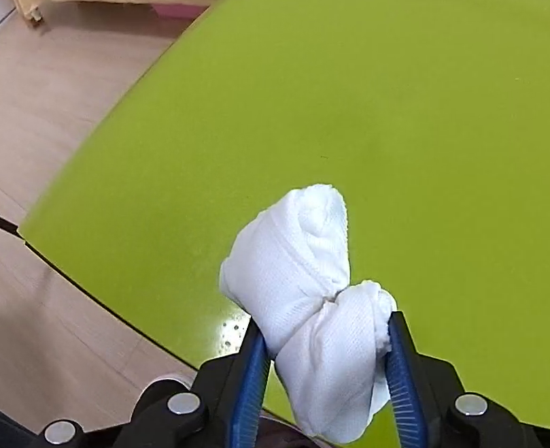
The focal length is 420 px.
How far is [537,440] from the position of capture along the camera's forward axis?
0.06 meters

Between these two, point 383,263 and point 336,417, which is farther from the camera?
point 383,263

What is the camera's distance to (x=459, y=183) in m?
0.21

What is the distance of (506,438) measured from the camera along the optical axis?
6.1 cm

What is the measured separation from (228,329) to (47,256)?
0.14 metres

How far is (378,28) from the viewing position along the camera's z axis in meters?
0.29

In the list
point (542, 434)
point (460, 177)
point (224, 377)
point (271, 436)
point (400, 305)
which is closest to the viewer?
point (542, 434)

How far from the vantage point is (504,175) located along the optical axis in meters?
0.21

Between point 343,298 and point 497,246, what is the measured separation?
0.416ft

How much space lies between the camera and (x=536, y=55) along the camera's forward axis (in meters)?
0.25

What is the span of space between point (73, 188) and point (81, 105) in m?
0.86

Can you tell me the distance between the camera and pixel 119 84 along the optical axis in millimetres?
1000

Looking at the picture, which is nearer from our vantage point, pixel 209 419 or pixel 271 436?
pixel 209 419

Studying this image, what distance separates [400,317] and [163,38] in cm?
114.5

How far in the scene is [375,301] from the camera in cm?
11.0

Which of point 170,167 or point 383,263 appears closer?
point 383,263

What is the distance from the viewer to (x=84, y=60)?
112.2 centimetres

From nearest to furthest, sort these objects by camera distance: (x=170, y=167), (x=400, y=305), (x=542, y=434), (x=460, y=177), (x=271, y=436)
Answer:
(x=542, y=434)
(x=400, y=305)
(x=460, y=177)
(x=170, y=167)
(x=271, y=436)

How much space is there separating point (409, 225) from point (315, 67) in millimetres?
139

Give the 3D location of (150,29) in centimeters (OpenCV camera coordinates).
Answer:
(-37.9, -56.5, 110.2)

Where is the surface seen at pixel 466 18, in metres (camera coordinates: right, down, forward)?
(0.148, -0.164, 0.279)

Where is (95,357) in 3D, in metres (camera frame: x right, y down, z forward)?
(-0.312, 0.226, 0.647)

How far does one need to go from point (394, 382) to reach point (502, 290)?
0.12 meters
